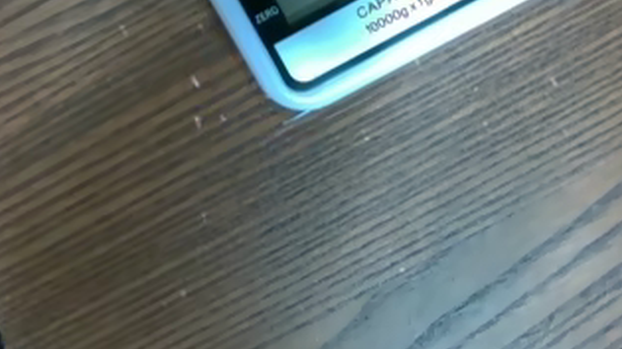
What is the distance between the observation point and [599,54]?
17.4 centimetres

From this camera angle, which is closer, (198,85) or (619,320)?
(198,85)

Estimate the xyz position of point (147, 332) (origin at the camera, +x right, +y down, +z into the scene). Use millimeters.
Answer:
(-48, 46, 192)

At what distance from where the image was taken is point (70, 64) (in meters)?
0.168

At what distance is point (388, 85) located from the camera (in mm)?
174

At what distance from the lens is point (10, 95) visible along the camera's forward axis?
170 mm

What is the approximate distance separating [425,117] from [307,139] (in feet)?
0.109

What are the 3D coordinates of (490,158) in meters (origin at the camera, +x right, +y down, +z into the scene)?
(0.051, -0.005, 0.181)

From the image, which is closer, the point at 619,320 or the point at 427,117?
the point at 427,117

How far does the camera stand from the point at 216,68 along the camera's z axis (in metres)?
0.170

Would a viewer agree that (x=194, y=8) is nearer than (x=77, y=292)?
Yes

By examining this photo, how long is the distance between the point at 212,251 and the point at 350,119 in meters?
0.055

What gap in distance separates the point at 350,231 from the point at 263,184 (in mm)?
29

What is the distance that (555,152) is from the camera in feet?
0.597

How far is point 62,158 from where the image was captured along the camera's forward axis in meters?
0.175

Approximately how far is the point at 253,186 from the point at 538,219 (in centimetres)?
8.3

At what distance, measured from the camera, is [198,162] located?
17.8 centimetres

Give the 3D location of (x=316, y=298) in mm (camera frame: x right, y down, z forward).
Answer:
(2, 36, 192)

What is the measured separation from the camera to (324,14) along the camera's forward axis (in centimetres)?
15.1

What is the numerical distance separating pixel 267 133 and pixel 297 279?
4.5 cm
